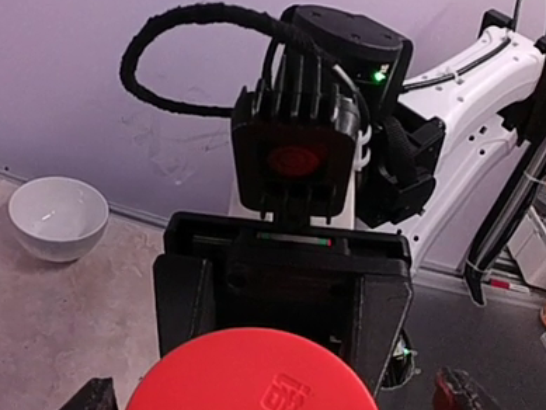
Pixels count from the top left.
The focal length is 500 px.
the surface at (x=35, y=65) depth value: 62.2 centimetres
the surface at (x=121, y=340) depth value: 50.2 centimetres
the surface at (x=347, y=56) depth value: 21.7 centimetres
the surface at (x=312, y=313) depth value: 19.5 centimetres
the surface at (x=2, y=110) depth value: 66.4 centimetres
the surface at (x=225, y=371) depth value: 9.2 centimetres
